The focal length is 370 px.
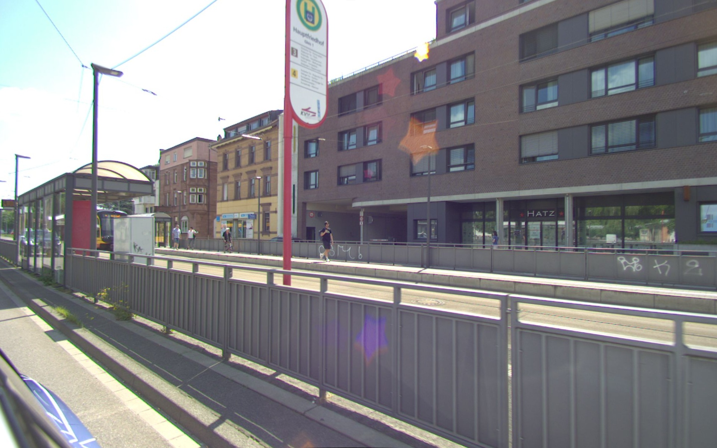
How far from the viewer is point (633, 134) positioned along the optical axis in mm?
18260

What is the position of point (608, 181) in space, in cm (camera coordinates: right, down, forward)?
(1283, -203, 1869)

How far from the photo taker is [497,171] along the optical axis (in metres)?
22.5

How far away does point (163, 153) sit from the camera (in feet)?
197

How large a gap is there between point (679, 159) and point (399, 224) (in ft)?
75.2

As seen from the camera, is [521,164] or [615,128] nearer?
[615,128]

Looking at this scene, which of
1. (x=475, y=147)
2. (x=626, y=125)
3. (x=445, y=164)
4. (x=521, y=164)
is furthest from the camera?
(x=445, y=164)

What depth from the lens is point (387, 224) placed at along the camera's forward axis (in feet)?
117

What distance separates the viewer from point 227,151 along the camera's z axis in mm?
45693

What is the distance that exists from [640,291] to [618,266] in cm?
234

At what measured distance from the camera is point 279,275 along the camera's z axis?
548 inches

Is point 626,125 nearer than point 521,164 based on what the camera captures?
Yes

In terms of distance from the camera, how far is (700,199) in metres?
16.4

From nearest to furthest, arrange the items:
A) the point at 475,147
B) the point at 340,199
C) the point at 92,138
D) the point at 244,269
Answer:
the point at 92,138 → the point at 244,269 → the point at 475,147 → the point at 340,199

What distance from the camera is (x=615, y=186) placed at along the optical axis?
60.6 ft

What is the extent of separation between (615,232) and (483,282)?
556 inches

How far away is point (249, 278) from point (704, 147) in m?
19.9

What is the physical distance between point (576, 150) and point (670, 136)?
150 inches

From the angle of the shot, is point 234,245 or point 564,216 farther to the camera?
point 234,245

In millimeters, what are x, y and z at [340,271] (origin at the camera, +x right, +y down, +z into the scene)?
(-516, 1904, 14823)

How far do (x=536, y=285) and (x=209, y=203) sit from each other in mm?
50094

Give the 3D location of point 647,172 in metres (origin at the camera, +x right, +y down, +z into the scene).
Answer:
(13.93, -2.30, 17.60)

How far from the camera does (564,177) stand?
2002 cm
